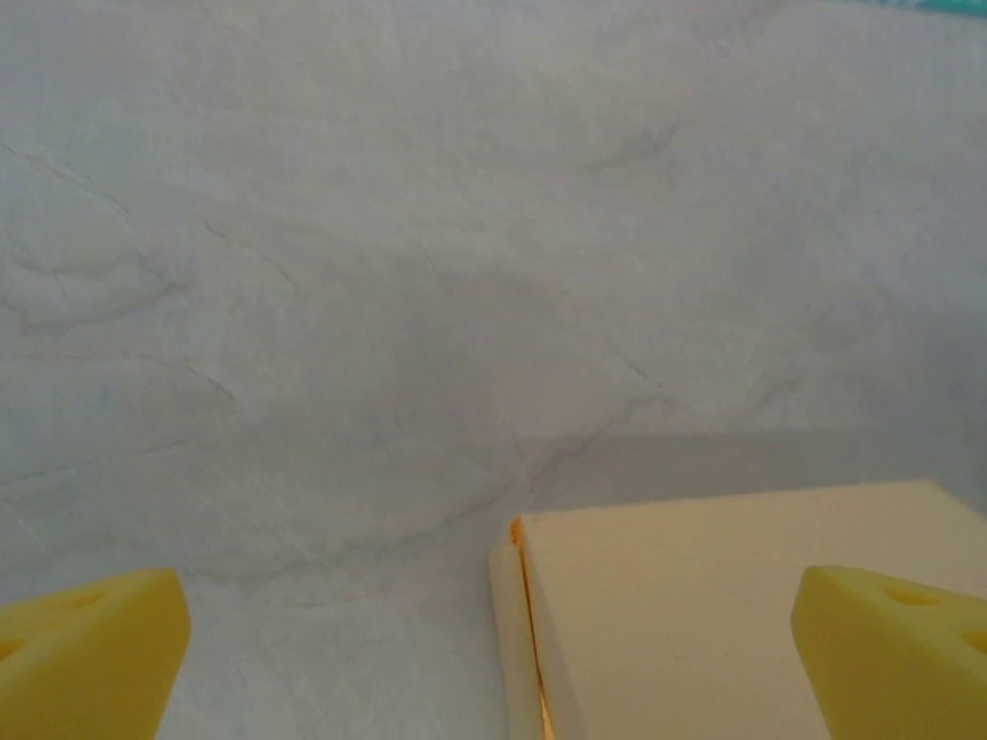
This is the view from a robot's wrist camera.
The gripper's remaining advance to be level with the box at column 741, row 617 is 5.4 centimetres.
With the gripper as reference, the box at column 741, row 617 sits to the right.
The TCP, moving up or down in the tool frame to center on the box at column 741, row 617, needs to go 6.4 centimetres down.
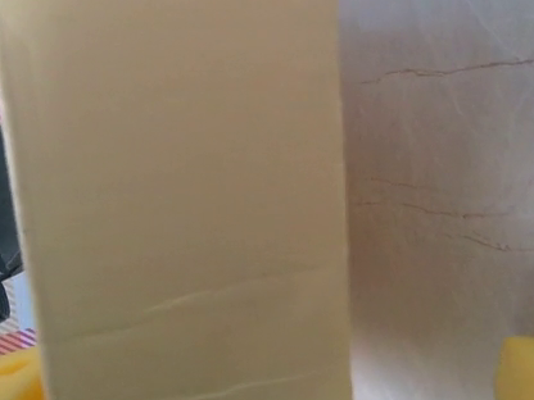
With the gripper as reference, the box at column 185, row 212 sits to the left.
The TCP, moving up or down in the tool frame to center on the box, needs to go 4.1 centimetres up.
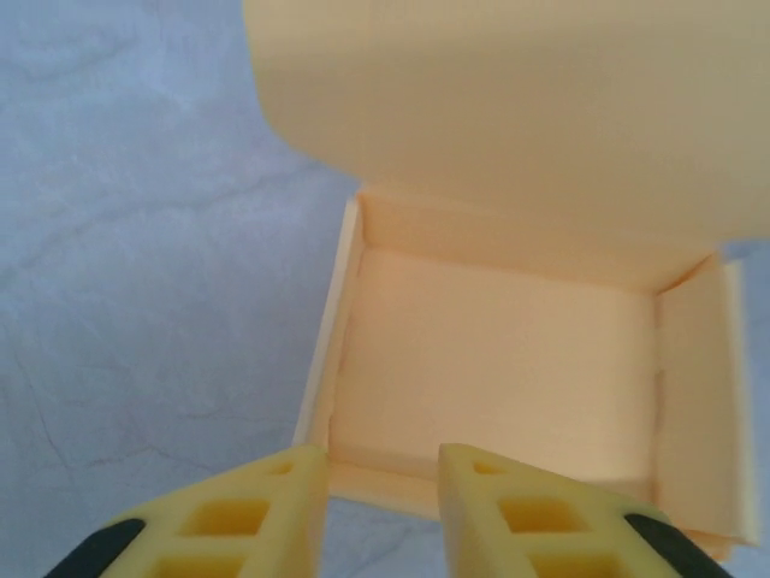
With the gripper as reference, the tray at column 493, row 375 sits to the right.
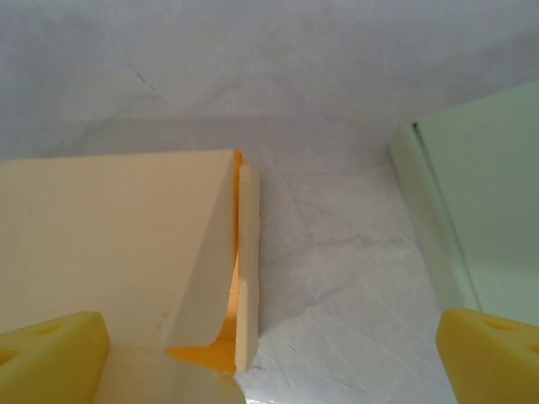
With the gripper as reference, the box at column 109, row 235 sits to the left.
